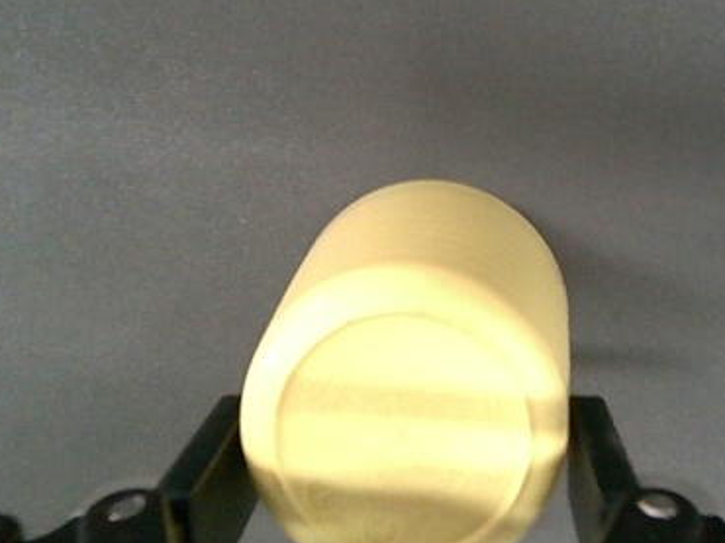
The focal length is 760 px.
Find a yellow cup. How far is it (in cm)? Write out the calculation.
Pixel: (404, 400)
Opposite edges: (276, 313), (560, 455)
Size in the image = sqrt((560 - 276)**2 + (455 - 313)**2) = 318 px
Physical size ~ 5.5 cm
Distance from the camera = focal length * physical size / size in the image = 760 * 5.5 / 318 = 13.1 cm
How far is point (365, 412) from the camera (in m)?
0.13
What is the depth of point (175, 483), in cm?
12.3
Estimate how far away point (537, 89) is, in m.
0.21
